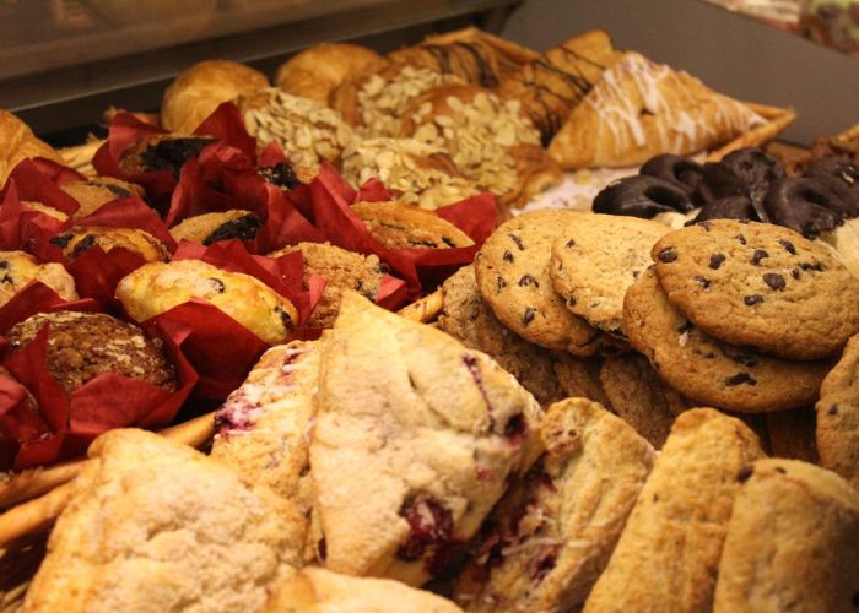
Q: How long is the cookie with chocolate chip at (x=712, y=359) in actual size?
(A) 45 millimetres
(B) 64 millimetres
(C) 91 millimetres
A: C
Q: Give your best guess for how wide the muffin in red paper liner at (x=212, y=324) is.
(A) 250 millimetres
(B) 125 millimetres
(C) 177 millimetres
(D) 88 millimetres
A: D
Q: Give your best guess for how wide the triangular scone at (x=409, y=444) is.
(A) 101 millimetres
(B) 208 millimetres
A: A
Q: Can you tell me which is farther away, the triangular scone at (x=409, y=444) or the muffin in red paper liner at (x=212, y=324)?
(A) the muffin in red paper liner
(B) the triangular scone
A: A
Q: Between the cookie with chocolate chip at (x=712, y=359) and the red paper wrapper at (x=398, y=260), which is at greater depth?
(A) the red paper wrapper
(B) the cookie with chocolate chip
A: A
